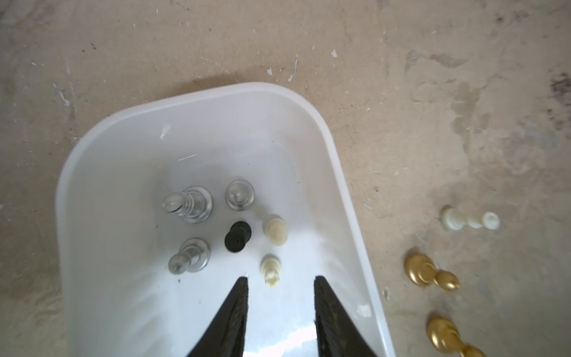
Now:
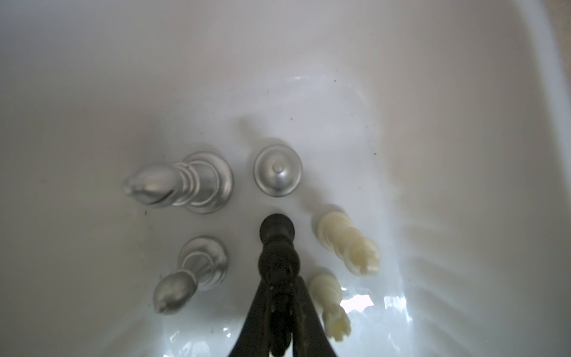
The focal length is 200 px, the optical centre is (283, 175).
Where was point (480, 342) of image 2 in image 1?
[344, 279]
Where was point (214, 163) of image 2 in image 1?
[201, 192]
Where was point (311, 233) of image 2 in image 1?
[262, 232]
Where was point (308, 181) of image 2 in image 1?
[259, 200]
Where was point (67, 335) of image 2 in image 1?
[119, 289]
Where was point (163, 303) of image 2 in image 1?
[174, 265]
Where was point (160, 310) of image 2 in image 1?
[172, 269]
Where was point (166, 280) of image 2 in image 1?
[175, 256]
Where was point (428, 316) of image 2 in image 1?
[332, 277]
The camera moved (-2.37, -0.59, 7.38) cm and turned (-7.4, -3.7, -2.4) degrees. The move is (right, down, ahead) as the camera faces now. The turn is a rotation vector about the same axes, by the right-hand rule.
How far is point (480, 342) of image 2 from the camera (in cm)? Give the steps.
In image 1: (344, 279)
Lens distortion: small, but non-square pixels can throw off triangulation
Depth by eye ≈ 7.6 cm
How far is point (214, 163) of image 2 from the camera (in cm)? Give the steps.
In image 1: (201, 192)
Lens distortion: small
Corrected for the turn = (201, 192) rotated by (7.4, 3.7, 2.4) degrees = (216, 163)
Parallax in x = 216 - 214 = 2 px, too small to triangulate
Depth by eye ≈ 9.7 cm
